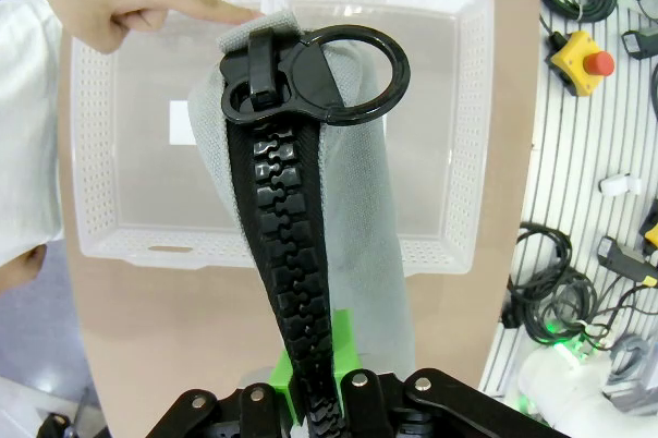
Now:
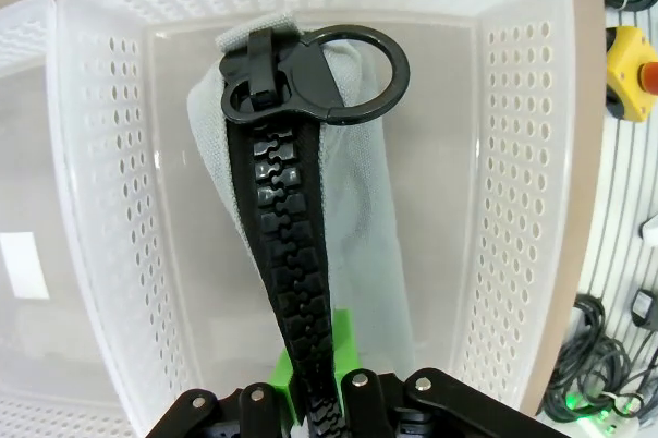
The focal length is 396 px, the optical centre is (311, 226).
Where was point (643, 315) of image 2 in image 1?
[605, 255]
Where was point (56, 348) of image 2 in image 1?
[189, 183]
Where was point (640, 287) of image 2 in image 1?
[604, 234]
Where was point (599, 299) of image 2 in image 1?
[567, 236]
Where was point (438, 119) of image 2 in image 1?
[434, 64]
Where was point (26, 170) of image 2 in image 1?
[205, 65]
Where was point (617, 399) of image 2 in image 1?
[587, 326]
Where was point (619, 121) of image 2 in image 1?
[577, 100]
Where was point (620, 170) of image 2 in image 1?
[578, 135]
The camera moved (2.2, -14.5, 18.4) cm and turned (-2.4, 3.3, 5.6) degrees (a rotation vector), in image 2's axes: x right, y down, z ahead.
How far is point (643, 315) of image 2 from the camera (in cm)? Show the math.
Same point in image 1: (605, 255)
Lens distortion: too large to triangulate
Depth by eye: about 40.0 cm
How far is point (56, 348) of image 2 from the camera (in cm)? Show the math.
Same point in image 1: (189, 183)
Lens distortion: too large to triangulate
Depth by eye: about 24.6 cm
